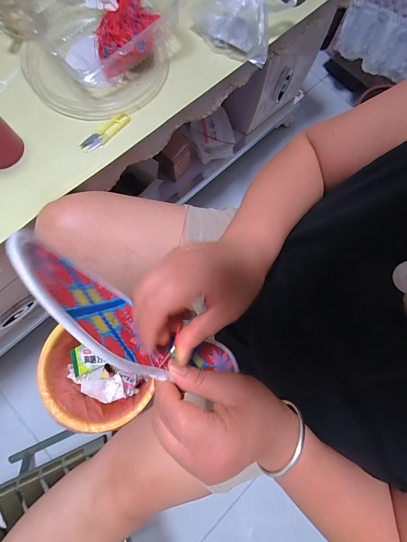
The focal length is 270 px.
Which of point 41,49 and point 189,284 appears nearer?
point 189,284

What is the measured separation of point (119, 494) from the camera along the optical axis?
44.8 centimetres

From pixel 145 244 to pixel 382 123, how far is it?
0.989 feet

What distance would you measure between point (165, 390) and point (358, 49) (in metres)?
1.290

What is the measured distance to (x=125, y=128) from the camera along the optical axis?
0.432 meters

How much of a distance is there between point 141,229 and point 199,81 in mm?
296

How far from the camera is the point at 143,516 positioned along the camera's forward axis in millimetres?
458

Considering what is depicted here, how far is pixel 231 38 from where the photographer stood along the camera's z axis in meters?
0.465

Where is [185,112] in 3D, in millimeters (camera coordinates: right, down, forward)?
(-32, -286, 467)

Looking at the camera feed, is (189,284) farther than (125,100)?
No

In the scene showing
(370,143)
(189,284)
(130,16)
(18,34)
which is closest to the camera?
(189,284)

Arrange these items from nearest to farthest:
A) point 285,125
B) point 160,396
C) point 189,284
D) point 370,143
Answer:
point 189,284 < point 160,396 < point 370,143 < point 285,125

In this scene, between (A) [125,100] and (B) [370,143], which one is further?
(A) [125,100]

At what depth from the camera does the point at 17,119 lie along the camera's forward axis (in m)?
0.427

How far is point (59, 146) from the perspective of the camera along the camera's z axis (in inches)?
16.98

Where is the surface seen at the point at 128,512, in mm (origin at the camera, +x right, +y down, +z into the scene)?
(-120, 386, 441)

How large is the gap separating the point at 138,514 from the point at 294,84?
3.731ft

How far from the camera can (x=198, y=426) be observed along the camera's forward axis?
7.29 inches

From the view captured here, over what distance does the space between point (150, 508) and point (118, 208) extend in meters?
0.487

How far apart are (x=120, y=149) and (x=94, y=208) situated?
123 mm

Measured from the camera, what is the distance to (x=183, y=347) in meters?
0.205

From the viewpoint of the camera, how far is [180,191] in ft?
2.693

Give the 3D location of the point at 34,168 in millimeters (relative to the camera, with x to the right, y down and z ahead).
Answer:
(-273, -167, 426)
